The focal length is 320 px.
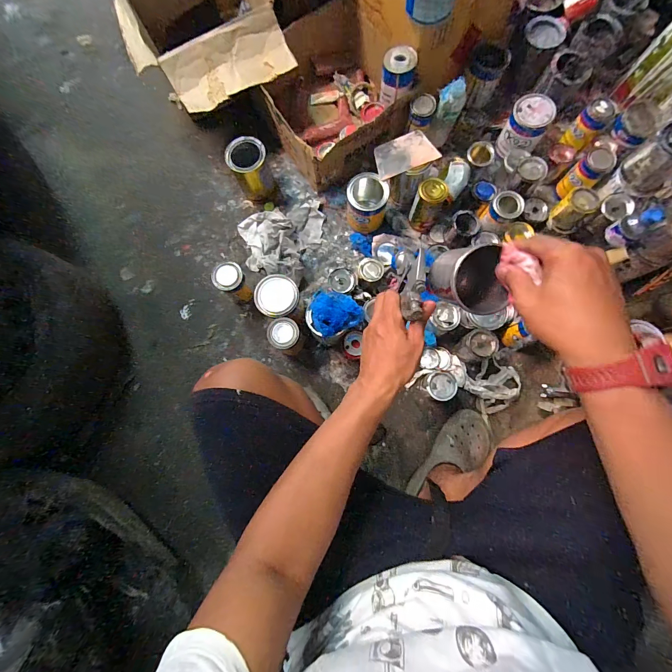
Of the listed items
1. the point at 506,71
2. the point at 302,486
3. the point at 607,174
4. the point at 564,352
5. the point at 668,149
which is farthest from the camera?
the point at 506,71

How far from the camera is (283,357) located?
2.816 ft

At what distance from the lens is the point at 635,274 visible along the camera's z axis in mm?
765

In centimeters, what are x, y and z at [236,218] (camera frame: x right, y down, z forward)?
(-29.7, -35.1, 94.6)

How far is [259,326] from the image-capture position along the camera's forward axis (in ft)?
2.92

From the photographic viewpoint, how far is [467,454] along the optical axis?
29.30 inches

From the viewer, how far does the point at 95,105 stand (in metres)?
1.12

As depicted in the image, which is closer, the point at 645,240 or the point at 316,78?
the point at 645,240

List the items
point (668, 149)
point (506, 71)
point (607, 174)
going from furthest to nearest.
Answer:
point (506, 71) → point (607, 174) → point (668, 149)

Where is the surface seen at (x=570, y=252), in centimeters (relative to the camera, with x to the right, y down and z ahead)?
(20.9, -7.4, 28.2)

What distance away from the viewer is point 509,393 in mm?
781

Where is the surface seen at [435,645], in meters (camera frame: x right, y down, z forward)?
(0.084, 0.259, 0.265)

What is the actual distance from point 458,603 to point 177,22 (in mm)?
1603

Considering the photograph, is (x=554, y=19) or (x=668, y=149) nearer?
(x=668, y=149)

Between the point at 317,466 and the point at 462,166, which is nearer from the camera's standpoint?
the point at 317,466

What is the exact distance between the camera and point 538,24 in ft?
2.86

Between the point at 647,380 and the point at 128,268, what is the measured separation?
1112 mm

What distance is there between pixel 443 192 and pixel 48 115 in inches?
49.93

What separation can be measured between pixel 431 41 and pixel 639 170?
575 millimetres

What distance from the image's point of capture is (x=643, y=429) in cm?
25.0

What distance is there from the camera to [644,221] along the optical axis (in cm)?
68.7

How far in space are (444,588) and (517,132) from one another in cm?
100.3

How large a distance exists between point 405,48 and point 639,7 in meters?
0.71
